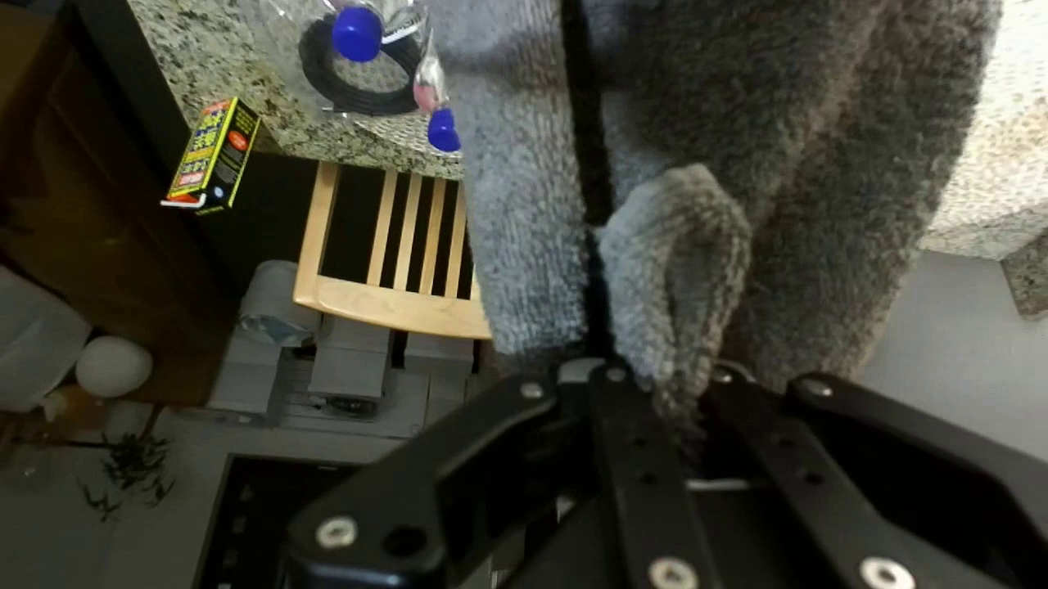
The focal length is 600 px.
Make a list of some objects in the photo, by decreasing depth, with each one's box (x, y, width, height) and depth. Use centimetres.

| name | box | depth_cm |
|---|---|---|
| green plant | [78, 433, 97, 89] | 305.3 |
| white round object | [75, 336, 78, 62] | 276.5 |
| white plastic bag | [0, 265, 92, 147] | 251.2 |
| brown wooden cabinet | [0, 5, 236, 400] | 192.5 |
| wooden chair | [294, 162, 196, 177] | 102.3 |
| yellow black box | [160, 97, 100, 117] | 63.7 |
| black coiled cable | [299, 15, 122, 101] | 60.1 |
| clear plastic bottle | [413, 30, 48, 122] | 46.5 |

